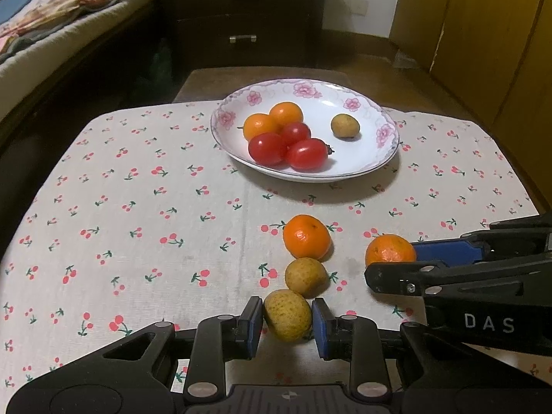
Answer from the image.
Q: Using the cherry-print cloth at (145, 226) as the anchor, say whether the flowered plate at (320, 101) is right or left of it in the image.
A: right
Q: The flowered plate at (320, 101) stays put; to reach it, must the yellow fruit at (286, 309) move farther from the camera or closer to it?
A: farther
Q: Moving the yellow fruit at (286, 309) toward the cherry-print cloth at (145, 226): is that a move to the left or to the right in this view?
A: left
